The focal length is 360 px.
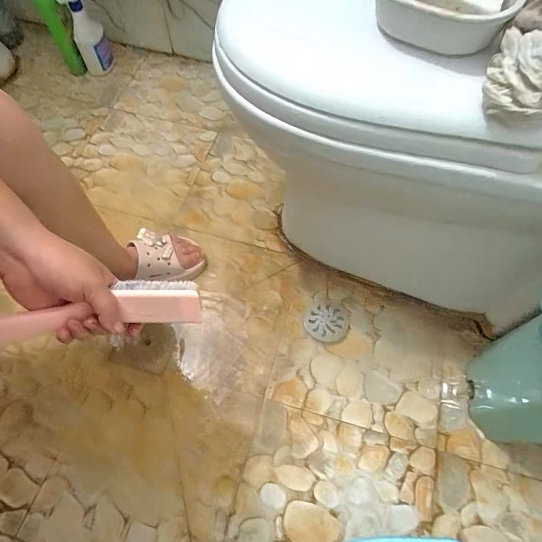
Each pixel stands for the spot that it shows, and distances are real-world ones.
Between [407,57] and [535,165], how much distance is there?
0.556ft

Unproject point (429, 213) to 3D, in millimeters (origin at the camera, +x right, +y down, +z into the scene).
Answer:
(215, -78, 490)

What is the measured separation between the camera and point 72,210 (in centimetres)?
48.6

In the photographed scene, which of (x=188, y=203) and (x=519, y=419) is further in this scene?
(x=188, y=203)

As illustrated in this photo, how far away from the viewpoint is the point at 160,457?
576 mm

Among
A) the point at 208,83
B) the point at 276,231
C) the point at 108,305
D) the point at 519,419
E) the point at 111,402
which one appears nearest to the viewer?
the point at 108,305

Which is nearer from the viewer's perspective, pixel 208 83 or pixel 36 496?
pixel 36 496

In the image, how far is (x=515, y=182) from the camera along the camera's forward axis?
370mm

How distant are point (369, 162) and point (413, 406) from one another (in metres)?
0.436

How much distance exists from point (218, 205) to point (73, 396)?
473mm

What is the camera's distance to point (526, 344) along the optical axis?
1.769 ft

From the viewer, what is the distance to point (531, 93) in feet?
1.050

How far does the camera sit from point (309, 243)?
72.9cm

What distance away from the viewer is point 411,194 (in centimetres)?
44.7

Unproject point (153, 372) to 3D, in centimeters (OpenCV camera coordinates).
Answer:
(-21.3, 18.5, 64.0)

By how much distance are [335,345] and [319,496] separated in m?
0.249

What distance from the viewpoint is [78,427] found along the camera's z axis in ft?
1.921

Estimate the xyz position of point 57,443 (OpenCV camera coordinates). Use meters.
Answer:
(-0.350, 0.283, 0.572)

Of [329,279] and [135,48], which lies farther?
[135,48]

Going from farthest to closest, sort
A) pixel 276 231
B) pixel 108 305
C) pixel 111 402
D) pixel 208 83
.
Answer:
pixel 208 83 > pixel 276 231 > pixel 111 402 > pixel 108 305

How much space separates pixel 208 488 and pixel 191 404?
0.439 feet

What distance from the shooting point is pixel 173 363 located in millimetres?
647

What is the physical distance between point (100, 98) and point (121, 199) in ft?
1.091
